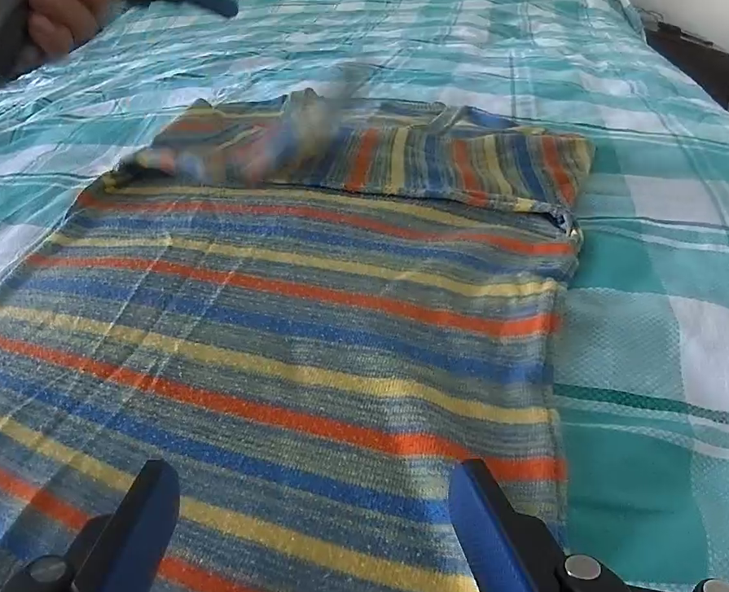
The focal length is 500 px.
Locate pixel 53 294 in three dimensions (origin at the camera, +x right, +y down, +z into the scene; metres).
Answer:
(-0.196, -0.004, 0.275)

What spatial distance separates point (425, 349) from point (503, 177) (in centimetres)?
19.2

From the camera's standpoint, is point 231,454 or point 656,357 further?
point 656,357

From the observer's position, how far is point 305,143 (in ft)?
1.386

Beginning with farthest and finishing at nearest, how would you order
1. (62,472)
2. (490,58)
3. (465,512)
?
(490,58) > (62,472) > (465,512)

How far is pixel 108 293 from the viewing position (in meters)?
0.272

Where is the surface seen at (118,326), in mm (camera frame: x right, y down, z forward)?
(-133, 15, 250)

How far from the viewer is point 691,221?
31.3 centimetres

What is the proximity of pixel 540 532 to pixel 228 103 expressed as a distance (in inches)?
21.65

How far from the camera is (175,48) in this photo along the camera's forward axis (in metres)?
1.006

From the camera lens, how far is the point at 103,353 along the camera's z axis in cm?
23.5

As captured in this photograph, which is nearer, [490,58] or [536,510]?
[536,510]

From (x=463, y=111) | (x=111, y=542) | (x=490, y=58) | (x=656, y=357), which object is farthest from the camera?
(x=490, y=58)

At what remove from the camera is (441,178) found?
37.0cm

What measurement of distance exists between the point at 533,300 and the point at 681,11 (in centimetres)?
194.8

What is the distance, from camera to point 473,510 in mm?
100

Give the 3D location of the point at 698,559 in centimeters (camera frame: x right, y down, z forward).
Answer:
(13.2, 9.5, 14.1)

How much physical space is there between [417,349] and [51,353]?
0.194 meters

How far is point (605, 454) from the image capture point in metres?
0.185

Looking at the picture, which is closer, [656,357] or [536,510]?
[536,510]

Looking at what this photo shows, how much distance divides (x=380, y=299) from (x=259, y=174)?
0.181 metres

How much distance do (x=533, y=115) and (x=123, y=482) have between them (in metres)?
0.477

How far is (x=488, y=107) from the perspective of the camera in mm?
486
